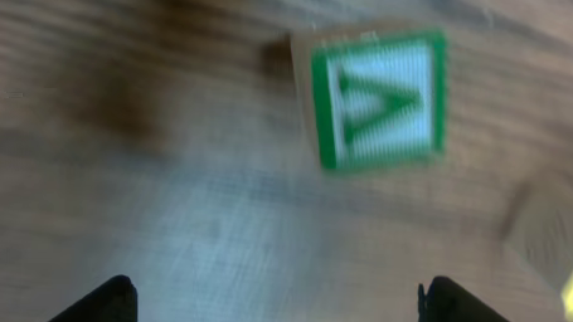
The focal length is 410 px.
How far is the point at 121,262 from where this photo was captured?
13.1cm

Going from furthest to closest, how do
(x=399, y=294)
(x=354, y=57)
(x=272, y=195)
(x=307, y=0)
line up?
(x=399, y=294) → (x=272, y=195) → (x=307, y=0) → (x=354, y=57)

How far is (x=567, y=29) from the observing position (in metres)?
0.118

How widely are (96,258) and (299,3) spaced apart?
10.0 cm

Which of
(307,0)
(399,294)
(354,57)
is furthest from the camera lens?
(399,294)

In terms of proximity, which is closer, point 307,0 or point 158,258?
point 307,0

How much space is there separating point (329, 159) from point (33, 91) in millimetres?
82

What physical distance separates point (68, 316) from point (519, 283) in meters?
0.151

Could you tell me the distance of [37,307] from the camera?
0.134m

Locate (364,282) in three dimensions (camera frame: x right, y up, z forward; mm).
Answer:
(27, -43, 145)

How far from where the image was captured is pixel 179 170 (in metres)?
0.121

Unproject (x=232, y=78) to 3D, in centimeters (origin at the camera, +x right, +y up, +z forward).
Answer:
(-1.5, 2.3, 11.3)

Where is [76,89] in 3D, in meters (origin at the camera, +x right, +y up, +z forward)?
(-0.057, 0.019, 0.109)

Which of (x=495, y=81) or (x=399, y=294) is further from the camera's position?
(x=399, y=294)

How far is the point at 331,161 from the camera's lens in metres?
0.092

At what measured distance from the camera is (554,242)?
4.97 inches

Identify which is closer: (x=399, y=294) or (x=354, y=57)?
(x=354, y=57)

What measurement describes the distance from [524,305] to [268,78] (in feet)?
0.432

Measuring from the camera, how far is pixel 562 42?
119 millimetres

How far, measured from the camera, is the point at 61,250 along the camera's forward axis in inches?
5.01

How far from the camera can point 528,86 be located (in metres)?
0.123

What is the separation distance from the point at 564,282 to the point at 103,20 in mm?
146
